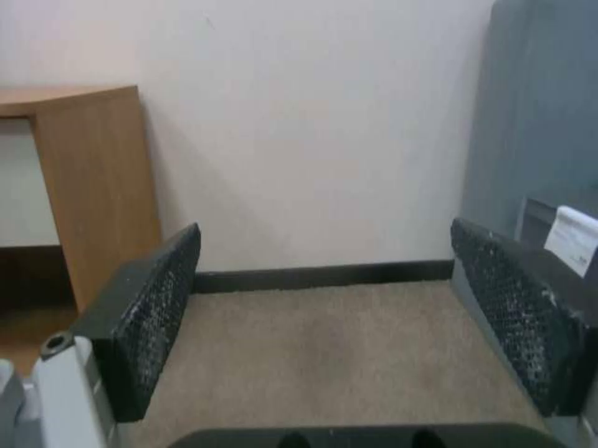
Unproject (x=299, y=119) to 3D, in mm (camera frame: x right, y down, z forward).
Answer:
(2, -203, 775)

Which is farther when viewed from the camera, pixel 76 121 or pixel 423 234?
pixel 423 234

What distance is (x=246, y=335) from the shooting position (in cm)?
78.1

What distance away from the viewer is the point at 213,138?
0.776 metres

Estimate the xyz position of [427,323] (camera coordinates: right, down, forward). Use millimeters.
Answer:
(351, 204, 821)

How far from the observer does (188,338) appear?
2.512 ft

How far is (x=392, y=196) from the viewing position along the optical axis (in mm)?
861

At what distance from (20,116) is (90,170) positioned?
12.7 cm

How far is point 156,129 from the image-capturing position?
0.759 m

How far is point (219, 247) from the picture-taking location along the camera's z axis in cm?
87.4

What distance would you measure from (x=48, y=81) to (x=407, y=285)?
1.039m

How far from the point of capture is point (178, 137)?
76.9 centimetres

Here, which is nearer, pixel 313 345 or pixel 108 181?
pixel 108 181

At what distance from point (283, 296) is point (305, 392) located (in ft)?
0.884

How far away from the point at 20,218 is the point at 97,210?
0.111 metres

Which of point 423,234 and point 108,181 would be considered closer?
point 108,181

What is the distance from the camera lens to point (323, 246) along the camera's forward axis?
89.6 centimetres

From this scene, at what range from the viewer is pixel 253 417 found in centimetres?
61.0

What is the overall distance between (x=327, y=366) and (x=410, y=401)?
0.617 ft

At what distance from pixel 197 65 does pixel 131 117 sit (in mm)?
175

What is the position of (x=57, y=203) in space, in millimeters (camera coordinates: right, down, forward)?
(-369, -25, 459)
